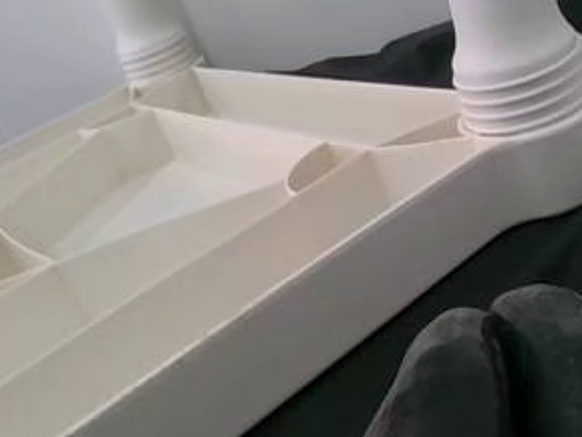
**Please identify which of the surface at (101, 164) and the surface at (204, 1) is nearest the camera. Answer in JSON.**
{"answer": "surface at (101, 164)"}

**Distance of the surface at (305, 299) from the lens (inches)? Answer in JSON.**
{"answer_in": 9.9}

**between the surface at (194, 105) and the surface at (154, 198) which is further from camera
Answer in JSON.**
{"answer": "surface at (194, 105)"}

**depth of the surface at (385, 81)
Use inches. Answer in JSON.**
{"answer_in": 18.0}

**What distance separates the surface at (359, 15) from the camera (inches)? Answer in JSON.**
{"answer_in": 21.5}

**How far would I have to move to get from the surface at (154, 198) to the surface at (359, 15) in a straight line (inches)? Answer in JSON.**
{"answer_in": 7.8}

